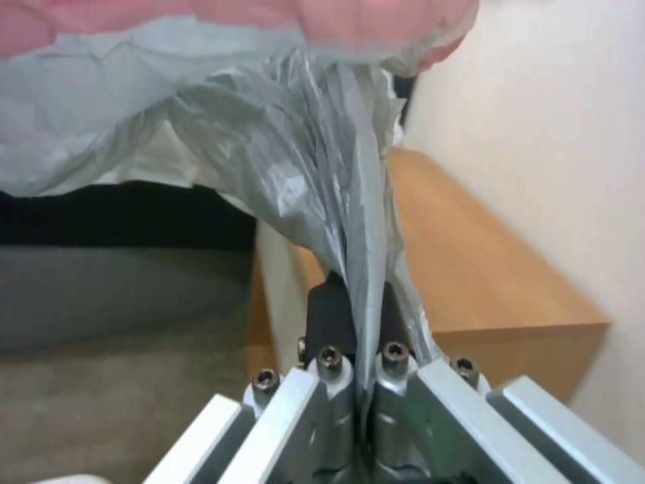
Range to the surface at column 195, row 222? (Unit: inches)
27.0 in
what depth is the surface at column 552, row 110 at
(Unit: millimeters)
416 mm
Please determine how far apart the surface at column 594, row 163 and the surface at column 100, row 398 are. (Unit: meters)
0.850 m
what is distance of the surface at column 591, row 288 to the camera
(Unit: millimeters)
372 mm
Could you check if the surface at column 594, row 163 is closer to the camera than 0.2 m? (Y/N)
N
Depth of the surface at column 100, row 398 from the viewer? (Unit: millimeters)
636 mm
